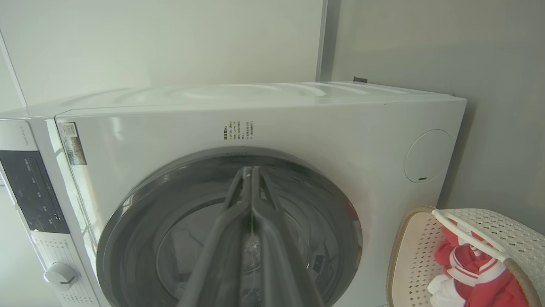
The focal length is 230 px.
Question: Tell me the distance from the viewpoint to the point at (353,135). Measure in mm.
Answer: 413

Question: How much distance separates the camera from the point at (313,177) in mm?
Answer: 393

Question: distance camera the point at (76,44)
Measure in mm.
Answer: 797

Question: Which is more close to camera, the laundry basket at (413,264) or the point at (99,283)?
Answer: point at (99,283)

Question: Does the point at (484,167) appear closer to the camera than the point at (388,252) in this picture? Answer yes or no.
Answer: Yes

